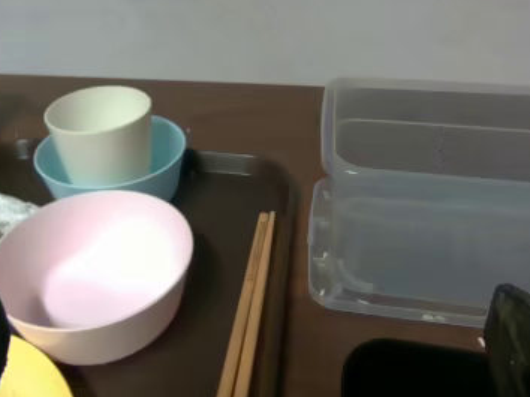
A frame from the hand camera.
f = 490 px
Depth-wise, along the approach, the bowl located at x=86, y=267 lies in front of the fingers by 197 millimetres.
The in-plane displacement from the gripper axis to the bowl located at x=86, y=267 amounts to 104 millimetres left and 137 millimetres down.
